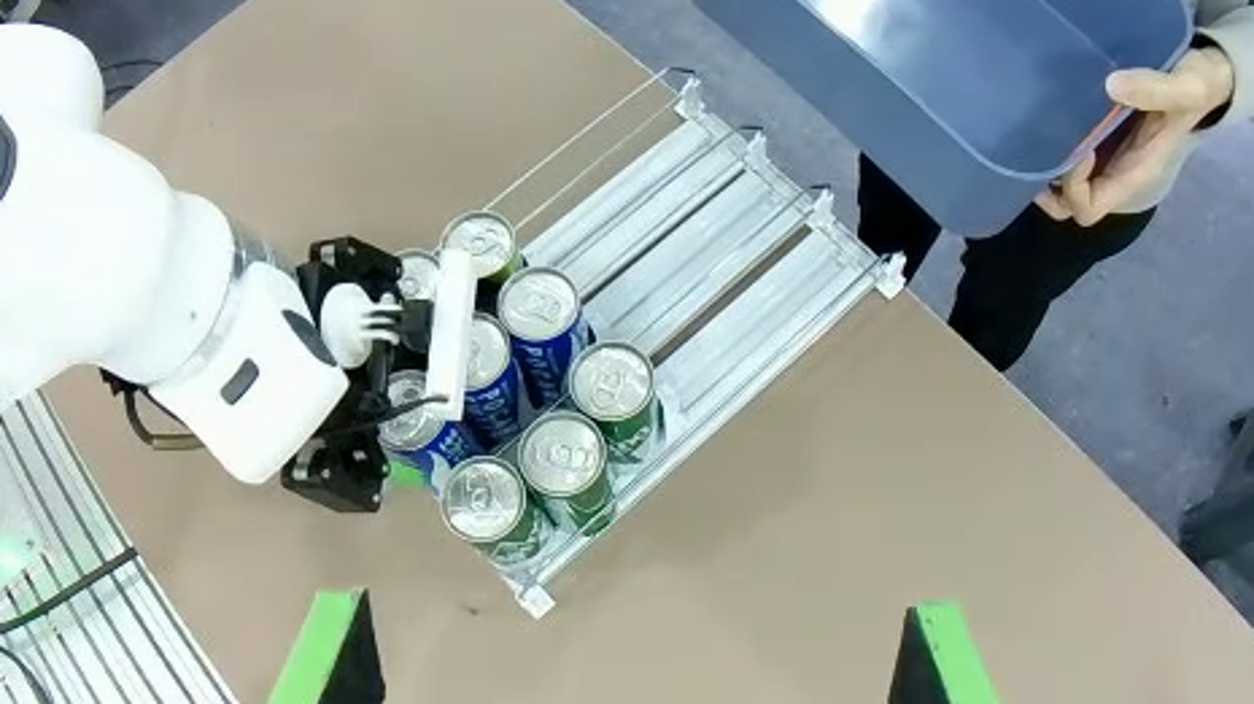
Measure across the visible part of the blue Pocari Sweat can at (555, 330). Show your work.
Real span ≈ 4.7 cm
Endpoints: (513, 346), (584, 320)
Span in pixels = √((584 − 513)² + (346 − 320)²) = 76 px
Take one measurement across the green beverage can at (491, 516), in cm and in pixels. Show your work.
Real span ≈ 4.7 cm
Endpoints: (467, 541), (524, 484)
Span in pixels = √((524 − 467)² + (541 − 484)²) = 81 px
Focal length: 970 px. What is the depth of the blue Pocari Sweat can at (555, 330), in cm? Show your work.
Distance = focal length × real span / span in pixels = 970 × 4.7 / 76 = 60.0 cm
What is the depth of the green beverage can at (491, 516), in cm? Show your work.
Distance = focal length × real span / span in pixels = 970 × 4.7 / 81 = 56.3 cm
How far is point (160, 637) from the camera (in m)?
0.806
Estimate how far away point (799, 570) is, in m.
0.668
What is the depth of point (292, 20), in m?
0.891
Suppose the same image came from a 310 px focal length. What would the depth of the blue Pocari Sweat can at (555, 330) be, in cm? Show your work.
Distance = focal length × real span / span in pixels = 310 × 4.7 / 76 = 19.2 cm
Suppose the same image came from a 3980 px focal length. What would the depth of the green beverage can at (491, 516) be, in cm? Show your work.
Distance = focal length × real span / span in pixels = 3980 × 4.7 / 81 = 230.9 cm
